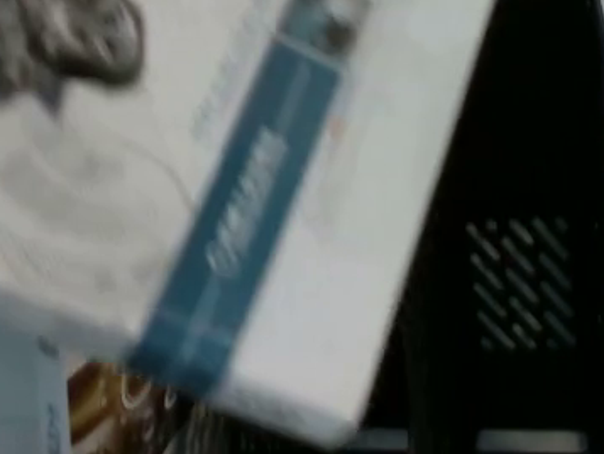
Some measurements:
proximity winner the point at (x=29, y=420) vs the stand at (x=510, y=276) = The stand at (x=510, y=276)
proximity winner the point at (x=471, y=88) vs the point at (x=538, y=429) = The point at (x=471, y=88)
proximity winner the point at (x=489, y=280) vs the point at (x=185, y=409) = The point at (x=185, y=409)
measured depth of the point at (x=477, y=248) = 0.514 m
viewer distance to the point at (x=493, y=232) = 0.508 m
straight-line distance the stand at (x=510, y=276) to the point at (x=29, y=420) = 0.308 m
